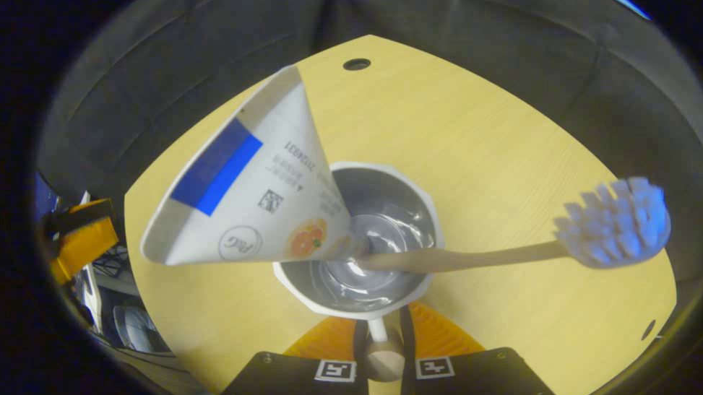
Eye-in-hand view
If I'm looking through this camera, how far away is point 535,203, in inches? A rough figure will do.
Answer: 8 inches
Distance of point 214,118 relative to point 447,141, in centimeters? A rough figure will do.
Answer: 48 centimeters
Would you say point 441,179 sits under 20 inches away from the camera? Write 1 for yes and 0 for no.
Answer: 1
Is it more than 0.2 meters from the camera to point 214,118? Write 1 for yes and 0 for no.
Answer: 1
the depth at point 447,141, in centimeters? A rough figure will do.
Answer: 28 centimeters
